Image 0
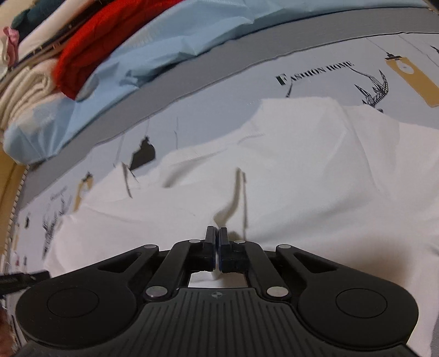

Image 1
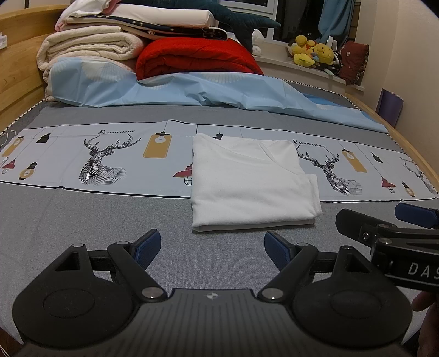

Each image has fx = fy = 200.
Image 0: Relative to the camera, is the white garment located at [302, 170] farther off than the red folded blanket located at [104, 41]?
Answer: no
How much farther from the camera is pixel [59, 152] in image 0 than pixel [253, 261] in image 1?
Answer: 28 cm
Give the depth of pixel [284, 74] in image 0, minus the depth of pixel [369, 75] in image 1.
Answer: -80 cm
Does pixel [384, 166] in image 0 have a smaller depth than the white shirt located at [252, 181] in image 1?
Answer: yes
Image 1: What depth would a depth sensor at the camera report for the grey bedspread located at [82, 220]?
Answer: 32 cm
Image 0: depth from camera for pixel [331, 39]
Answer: 26 cm
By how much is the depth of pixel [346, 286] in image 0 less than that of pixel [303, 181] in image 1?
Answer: 32 cm
